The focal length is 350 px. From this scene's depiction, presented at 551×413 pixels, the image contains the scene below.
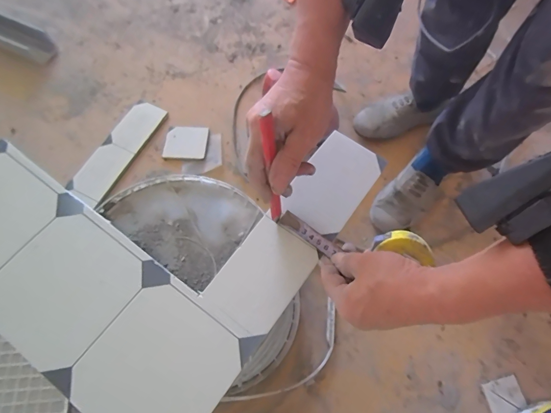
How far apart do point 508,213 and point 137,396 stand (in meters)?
0.35

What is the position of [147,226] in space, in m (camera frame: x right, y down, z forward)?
(-0.148, 0.023, 0.425)

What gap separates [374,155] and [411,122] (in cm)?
48.3

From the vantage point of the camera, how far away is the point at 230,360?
351mm

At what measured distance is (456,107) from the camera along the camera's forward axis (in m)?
0.65

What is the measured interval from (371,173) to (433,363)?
1.559 feet

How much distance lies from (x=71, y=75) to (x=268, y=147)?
905 mm

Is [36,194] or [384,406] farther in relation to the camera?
[384,406]

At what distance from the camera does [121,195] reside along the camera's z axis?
437 mm

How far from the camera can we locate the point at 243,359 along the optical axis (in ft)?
1.15

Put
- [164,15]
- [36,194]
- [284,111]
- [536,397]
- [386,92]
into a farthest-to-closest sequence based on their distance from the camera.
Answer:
[164,15] → [386,92] → [536,397] → [36,194] → [284,111]

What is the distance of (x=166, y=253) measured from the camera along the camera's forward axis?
410mm

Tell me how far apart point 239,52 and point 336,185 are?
0.73m

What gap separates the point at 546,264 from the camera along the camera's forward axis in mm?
209

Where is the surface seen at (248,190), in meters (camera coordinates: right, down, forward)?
(-0.061, -0.037, 0.814)

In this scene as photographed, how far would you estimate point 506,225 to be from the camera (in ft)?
0.73

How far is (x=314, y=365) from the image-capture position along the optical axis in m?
0.67

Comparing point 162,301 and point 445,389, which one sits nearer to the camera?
point 162,301

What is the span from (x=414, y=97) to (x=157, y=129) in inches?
24.52

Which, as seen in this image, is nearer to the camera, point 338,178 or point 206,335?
point 206,335

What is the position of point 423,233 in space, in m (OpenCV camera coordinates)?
(0.329, 0.059, 0.757)

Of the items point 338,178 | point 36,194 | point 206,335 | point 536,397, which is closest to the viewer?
point 206,335

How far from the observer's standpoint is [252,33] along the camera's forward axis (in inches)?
40.25
